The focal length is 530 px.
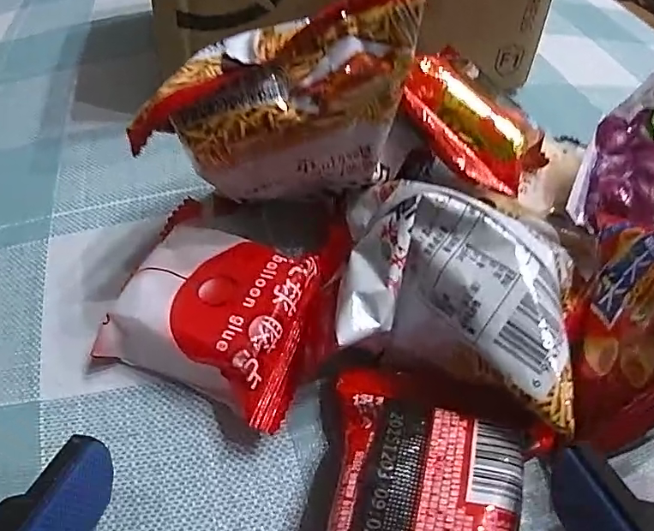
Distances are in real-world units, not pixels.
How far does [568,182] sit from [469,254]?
0.13 metres

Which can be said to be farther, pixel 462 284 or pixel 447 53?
pixel 447 53

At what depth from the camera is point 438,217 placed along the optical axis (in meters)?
0.16

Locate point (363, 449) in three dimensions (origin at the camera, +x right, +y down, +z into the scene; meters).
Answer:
(0.011, 0.055, 0.151)

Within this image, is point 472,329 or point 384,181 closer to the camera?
point 472,329

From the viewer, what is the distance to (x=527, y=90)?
1.162 feet

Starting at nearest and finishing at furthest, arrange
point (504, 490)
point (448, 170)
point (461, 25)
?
point (504, 490) → point (448, 170) → point (461, 25)

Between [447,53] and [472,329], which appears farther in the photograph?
[447,53]

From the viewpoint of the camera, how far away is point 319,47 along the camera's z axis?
157 mm

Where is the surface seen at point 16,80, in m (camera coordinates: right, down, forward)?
(-0.236, -0.144, 0.335)

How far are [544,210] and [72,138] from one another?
10.54 inches

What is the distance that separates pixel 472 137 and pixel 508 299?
8.4 centimetres

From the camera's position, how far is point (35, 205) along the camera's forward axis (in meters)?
0.25

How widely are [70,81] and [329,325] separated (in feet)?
0.95

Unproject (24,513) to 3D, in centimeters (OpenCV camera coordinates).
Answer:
(-5.2, 4.1, 7.1)

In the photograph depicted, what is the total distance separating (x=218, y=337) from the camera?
0.17 meters

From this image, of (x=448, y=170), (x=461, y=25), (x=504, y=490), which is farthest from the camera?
(x=461, y=25)

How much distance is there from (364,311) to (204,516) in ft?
0.29

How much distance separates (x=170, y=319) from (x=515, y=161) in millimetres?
147

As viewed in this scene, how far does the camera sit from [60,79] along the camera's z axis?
1.094 ft

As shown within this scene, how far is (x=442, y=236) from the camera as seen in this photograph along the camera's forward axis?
0.521 ft

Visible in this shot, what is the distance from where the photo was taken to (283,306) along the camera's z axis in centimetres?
18.1

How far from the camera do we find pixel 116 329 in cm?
18.0
